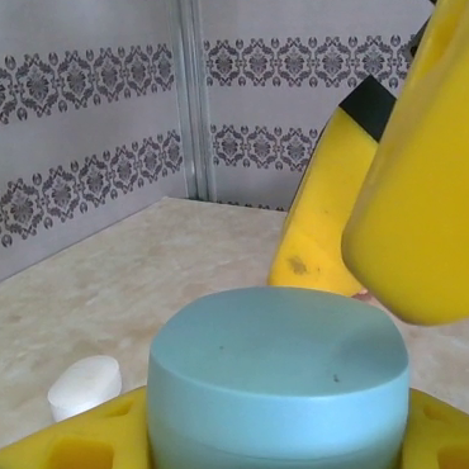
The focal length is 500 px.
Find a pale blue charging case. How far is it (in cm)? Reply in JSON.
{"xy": [278, 385], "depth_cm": 6.0}
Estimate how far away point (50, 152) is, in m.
0.605
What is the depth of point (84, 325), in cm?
47.1
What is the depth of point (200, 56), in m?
0.798
